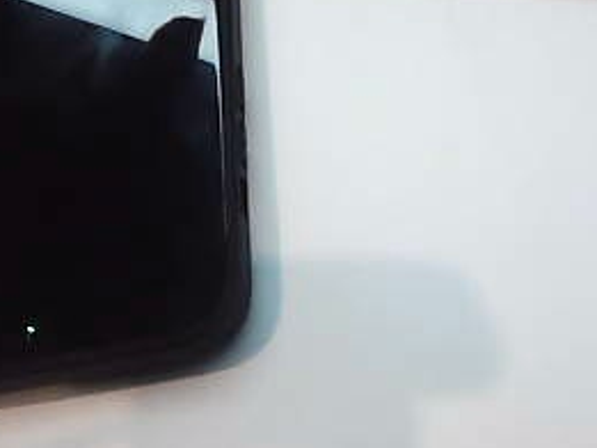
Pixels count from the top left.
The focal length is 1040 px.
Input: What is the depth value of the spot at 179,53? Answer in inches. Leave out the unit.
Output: 9.0
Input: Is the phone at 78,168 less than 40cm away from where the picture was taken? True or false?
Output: True
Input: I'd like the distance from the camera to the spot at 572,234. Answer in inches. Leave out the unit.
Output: 7.6
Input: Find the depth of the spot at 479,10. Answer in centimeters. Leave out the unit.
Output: 22.2
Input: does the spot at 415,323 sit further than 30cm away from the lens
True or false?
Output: False
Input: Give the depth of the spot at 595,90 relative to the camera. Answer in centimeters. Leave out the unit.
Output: 20.5
